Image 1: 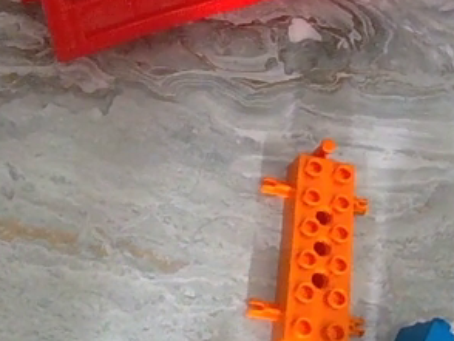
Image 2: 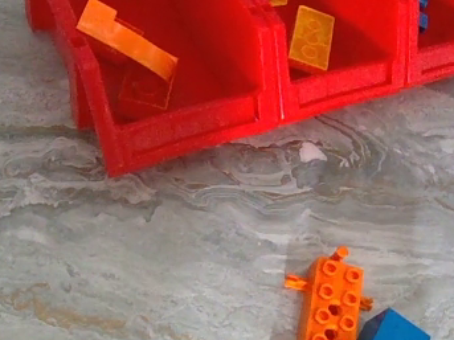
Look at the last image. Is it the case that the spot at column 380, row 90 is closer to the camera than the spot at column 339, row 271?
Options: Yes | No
No
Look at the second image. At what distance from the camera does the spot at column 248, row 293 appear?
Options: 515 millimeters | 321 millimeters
321 millimeters
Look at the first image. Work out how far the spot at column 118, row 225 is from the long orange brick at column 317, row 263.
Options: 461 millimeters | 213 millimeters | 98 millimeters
98 millimeters
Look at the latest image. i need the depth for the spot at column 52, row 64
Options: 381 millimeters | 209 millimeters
381 millimeters
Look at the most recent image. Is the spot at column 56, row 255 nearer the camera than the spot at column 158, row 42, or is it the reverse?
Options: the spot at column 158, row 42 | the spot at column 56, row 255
the spot at column 56, row 255
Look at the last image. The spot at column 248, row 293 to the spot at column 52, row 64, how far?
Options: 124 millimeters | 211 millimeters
211 millimeters
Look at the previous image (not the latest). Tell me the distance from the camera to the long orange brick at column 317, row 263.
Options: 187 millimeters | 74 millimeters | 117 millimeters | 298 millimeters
298 millimeters
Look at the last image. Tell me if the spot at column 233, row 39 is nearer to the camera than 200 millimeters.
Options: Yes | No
No
